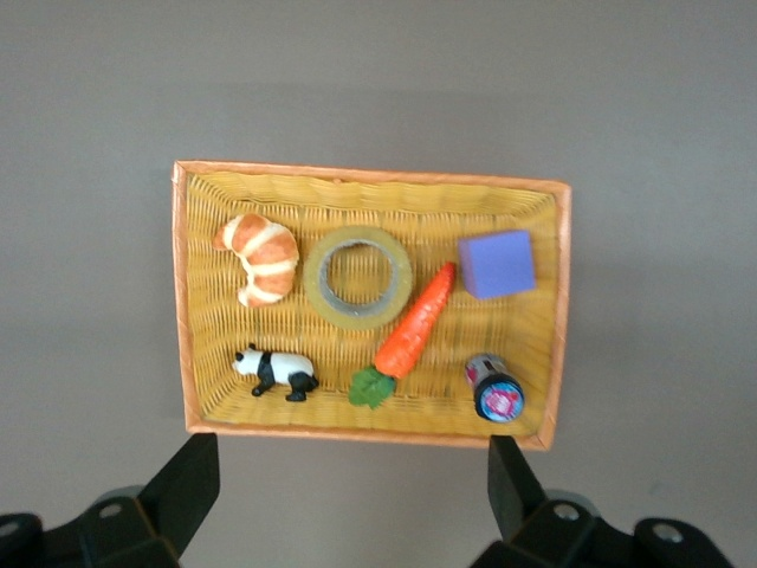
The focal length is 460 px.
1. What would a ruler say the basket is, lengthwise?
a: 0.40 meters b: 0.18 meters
a: 0.40 meters
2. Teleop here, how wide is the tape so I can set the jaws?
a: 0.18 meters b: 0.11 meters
b: 0.11 meters
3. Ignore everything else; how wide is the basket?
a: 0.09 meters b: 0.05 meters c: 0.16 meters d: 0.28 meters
d: 0.28 meters
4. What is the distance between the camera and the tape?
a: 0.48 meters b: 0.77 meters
a: 0.48 meters
